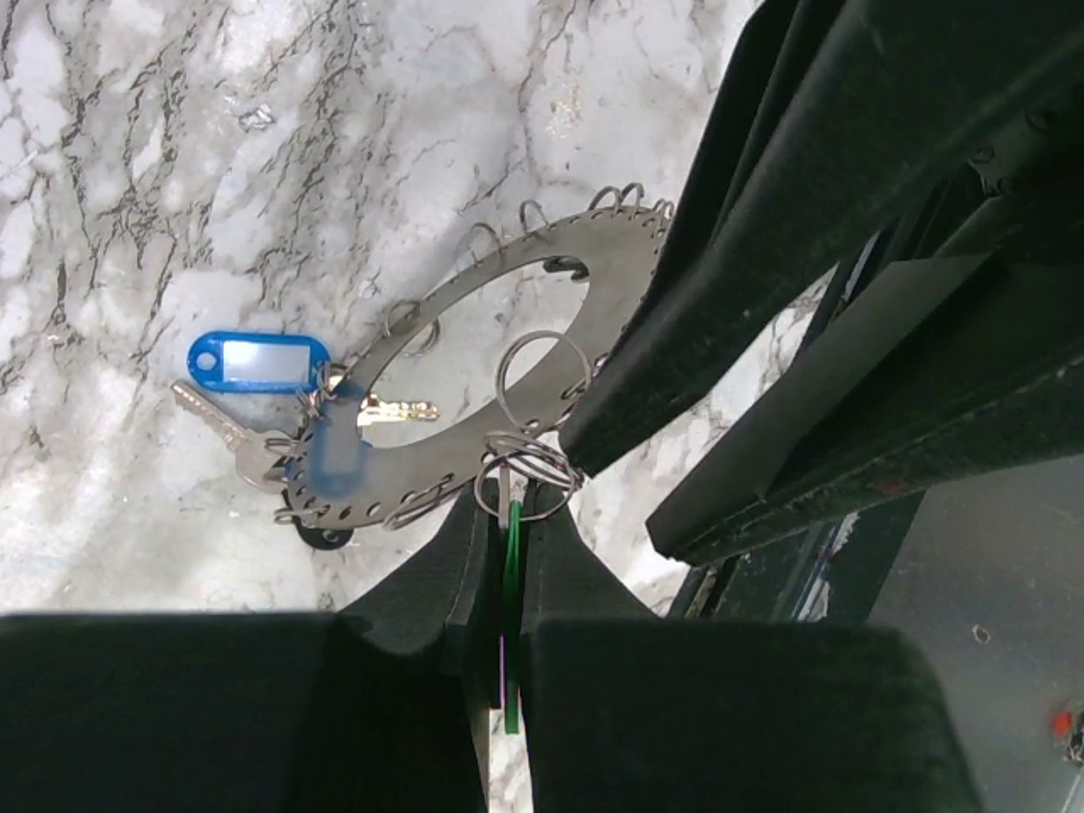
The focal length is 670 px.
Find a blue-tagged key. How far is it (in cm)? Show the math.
Position in the image: (227, 363)
Opposite edges: (258, 391), (259, 334)
Size in pixels = √((259 - 258)² + (391 - 334)²) = 57 px
True size ≈ 2.1 cm
Distance = focal length × true size / size in pixels = 670 × 2.1 / 57 = 24.7 cm
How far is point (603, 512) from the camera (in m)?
0.324
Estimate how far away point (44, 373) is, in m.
0.216
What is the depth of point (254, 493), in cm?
25.1
